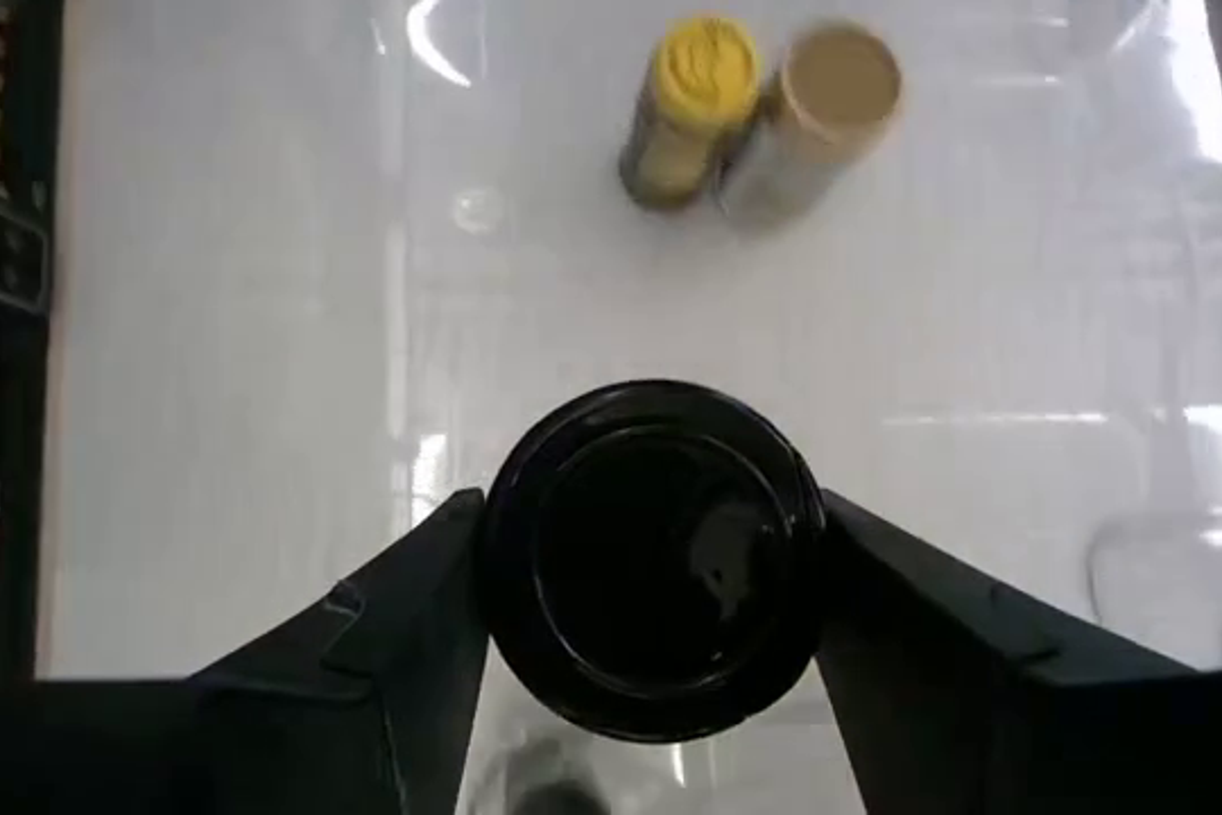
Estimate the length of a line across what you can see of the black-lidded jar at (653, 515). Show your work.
Actual size ≈ 4.4 cm
Edges: (635, 740), (664, 381)
Size in the image = √((664 - 635)² + (740 - 381)²) = 360 px
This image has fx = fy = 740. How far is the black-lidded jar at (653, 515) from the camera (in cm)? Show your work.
Depth = focal length · actual size / size in the image = 740 · 4.4 / 360 = 9.0 cm
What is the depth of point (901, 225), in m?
0.437
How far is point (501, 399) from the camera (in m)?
0.397
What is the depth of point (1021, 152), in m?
0.454
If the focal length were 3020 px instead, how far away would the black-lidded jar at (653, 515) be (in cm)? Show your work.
Depth = focal length · actual size / size in the image = 3020 · 4.4 / 360 = 36.9 cm
